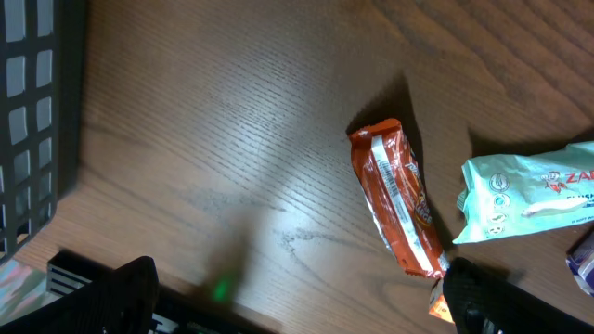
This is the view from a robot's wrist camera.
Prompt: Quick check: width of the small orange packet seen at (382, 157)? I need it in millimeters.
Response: Approx. 46 mm.

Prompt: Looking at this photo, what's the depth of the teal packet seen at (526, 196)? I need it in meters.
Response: Approx. 0.214 m.

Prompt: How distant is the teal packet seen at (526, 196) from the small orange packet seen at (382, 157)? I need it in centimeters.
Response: Approx. 10.4 cm.

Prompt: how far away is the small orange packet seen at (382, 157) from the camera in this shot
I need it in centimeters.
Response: Approx. 23.2 cm.

